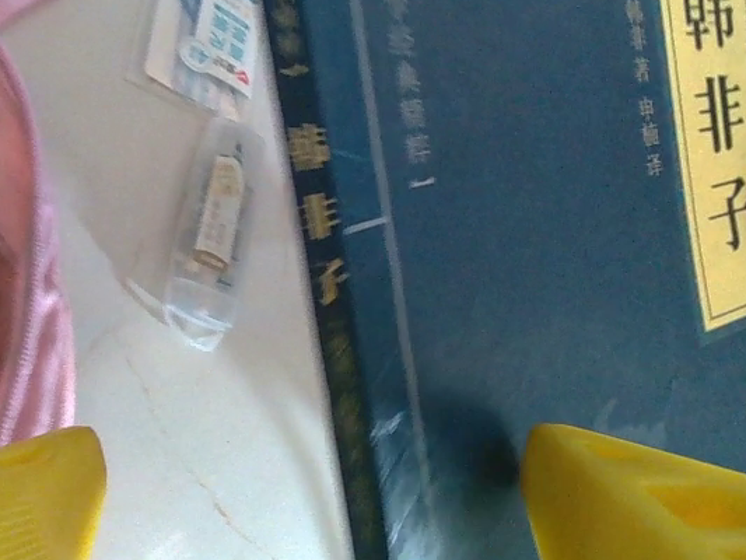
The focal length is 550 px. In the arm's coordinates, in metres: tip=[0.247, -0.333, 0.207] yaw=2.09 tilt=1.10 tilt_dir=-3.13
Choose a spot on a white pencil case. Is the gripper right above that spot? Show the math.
White pencil case: at (213, 16)
Spot straight below the gripper: (313, 451)
Offset right in the picture ≈ 0.070 m, after correcting for the viewing angle (in raw pixels, the point is left of the landing spot)
Offset up in the picture ≈ 0.288 m
Picture right, in the arm's axes = (cos(yaw), sin(yaw)) = (cos(2.09), sin(2.09)) = (-0.496, 0.868)
Picture up, in the arm's axes = (-sin(yaw), cos(yaw)) = (-0.868, -0.496)
Move = offset right × picture right + offset up × picture up = 0.070 × (-0.496, 0.868) + 0.288 × (-0.868, -0.496) = (-0.285, -0.082) m
Goal = tip + move = (0.247, -0.333) + (-0.285, -0.082) = (-0.038, -0.415) m
Length of the move = √((-0.285)² + (-0.082)²) = 0.297 m
Lined up (within 0.02 m)? 0.297 ≥ 0.02, so no
